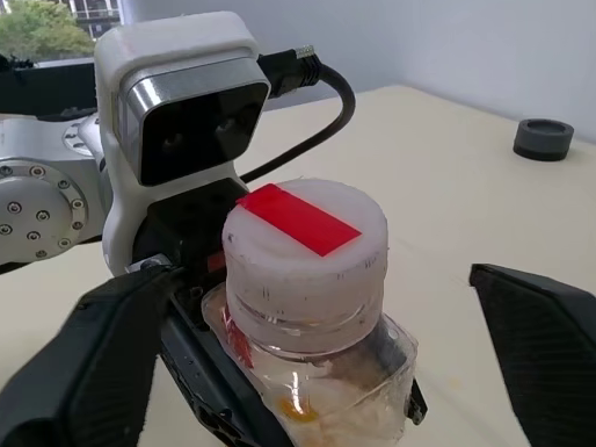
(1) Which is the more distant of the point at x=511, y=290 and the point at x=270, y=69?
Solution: The point at x=270, y=69.
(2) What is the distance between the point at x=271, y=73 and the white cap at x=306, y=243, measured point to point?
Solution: Around 7.7 cm.
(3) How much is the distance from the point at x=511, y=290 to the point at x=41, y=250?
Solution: Around 21.2 cm.
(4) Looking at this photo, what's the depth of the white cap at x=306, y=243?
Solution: Around 10.3 cm.
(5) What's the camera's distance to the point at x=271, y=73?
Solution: Around 15.6 cm.
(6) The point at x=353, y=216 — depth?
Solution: Around 11.1 cm.
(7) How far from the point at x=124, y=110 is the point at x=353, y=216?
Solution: Around 7.3 cm.
